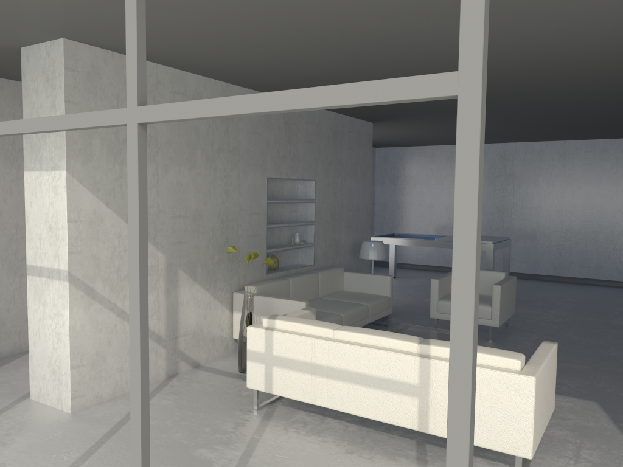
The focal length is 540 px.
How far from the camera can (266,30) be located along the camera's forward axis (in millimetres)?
3270

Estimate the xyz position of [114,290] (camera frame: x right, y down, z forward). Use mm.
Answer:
(-1435, 413, 3920)

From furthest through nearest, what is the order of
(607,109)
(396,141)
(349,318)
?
(396,141)
(607,109)
(349,318)

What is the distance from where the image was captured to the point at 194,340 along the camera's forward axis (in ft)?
15.3

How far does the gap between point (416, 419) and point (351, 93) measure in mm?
2385

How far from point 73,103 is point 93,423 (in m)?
2.11

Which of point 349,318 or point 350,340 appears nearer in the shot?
point 350,340

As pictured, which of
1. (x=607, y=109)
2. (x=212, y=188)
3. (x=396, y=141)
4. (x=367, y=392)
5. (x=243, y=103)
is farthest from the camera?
(x=396, y=141)

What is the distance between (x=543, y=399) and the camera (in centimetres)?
302

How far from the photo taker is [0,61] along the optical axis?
4138 mm

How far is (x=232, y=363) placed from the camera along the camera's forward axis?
15.8ft

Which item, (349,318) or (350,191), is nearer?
(349,318)

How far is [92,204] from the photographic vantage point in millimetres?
3733

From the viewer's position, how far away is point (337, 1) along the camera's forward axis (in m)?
2.77

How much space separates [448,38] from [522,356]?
1971 mm

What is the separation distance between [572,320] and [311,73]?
4566 millimetres

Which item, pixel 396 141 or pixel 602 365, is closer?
pixel 602 365

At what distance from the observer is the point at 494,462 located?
3.07 meters

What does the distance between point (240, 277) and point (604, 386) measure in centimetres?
324

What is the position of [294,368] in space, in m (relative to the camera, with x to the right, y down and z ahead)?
(-0.11, 0.89, 3.55)

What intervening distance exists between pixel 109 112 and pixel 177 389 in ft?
9.65

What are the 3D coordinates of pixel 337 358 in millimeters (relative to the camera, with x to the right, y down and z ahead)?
(162, 781, 3370)

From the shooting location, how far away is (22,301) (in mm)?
5022
